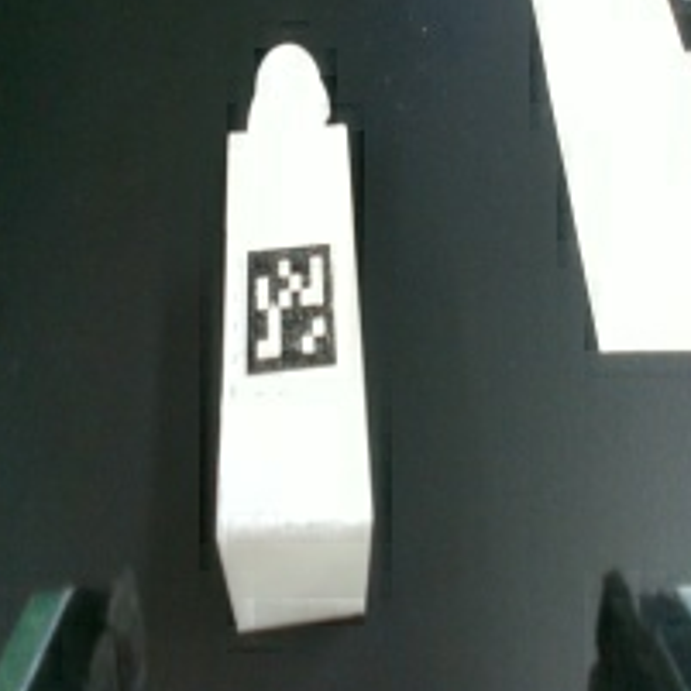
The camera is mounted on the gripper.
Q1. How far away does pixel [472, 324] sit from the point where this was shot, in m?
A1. 0.157

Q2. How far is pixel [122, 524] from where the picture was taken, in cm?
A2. 13.6

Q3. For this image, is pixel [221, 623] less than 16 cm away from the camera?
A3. yes

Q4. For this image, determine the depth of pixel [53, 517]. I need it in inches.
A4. 5.4

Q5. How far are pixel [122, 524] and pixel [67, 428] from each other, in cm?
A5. 2.4

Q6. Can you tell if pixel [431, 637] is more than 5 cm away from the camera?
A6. yes

